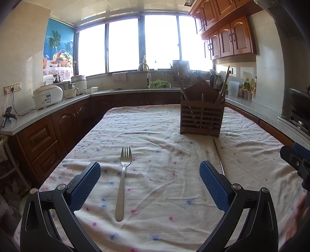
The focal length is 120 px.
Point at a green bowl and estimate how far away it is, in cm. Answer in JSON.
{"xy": [160, 84], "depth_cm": 156.7}
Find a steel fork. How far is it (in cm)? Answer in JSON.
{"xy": [122, 182], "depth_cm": 21.0}
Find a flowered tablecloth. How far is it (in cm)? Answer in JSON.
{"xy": [164, 155], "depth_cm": 29.0}
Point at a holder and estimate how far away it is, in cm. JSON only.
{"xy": [202, 114], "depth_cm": 35.4}
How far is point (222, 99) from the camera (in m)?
0.320
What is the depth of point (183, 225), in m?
0.123
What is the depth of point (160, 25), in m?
1.588
